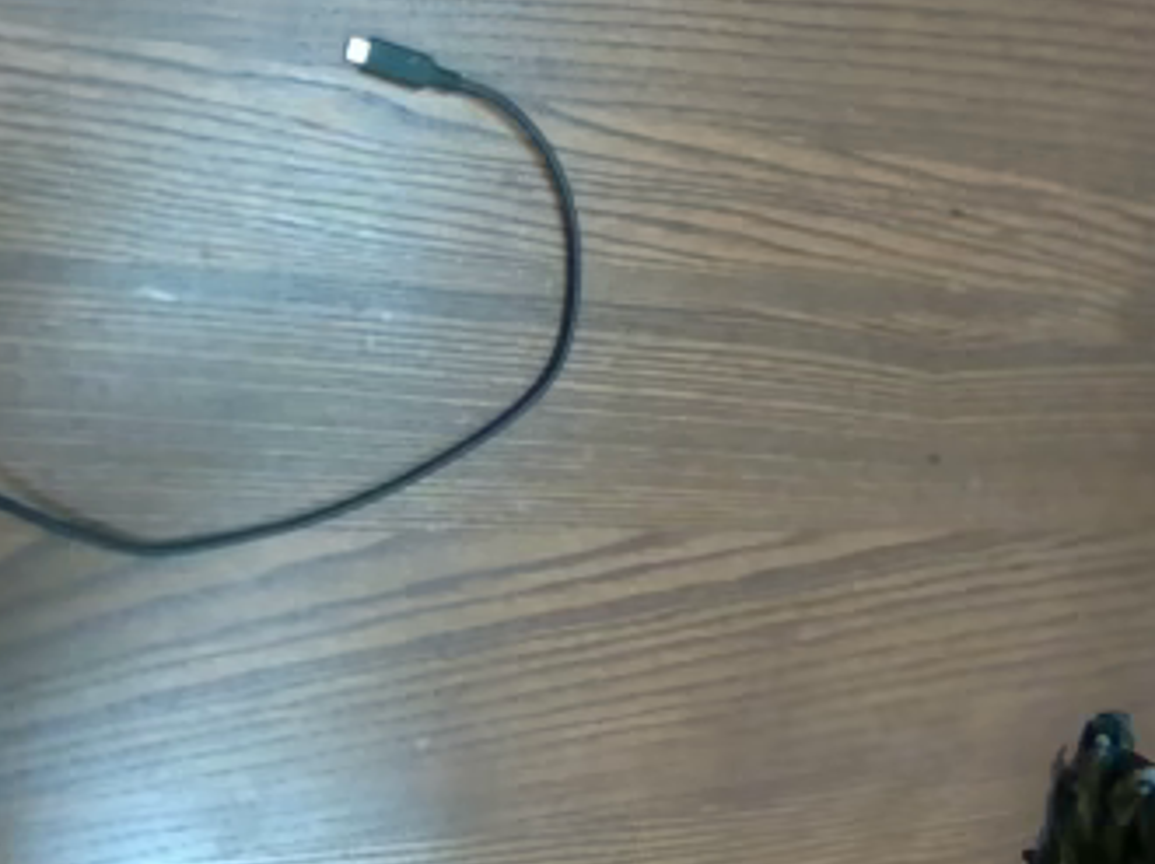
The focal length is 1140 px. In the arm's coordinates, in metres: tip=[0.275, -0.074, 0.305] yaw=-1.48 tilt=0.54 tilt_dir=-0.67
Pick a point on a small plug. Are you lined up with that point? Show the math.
Small plug: at (383, 57)
Going straight down, the gripper lands at: (165, 423)
Offset right in the picture ≈ 0.075 m
Offset up in the picture ≈ 0.128 m
Picture right, in the arm's axes = (cos(yaw), sin(yaw)) = (cos(-1.48), sin(-1.48)) = (0.091, -0.996)
Picture up, in the arm's axes = (-sin(yaw), cos(yaw)) = (0.996, 0.091)
Move = offset right × picture right + offset up × picture up = 0.075 × (0.091, -0.996) + 0.128 × (0.996, 0.091) = (0.134, -0.063) m
New position = tip + move = (0.275, -0.074) + (0.134, -0.063) = (0.409, -0.137) m
Distance to move = √(0.134² + (-0.063)²) = 0.148 m
Lined up (within 0.02 m)? 0.148 ≥ 0.02, so no
